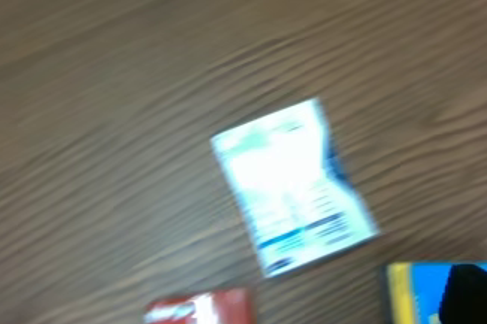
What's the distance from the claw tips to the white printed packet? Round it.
approximately 26 cm

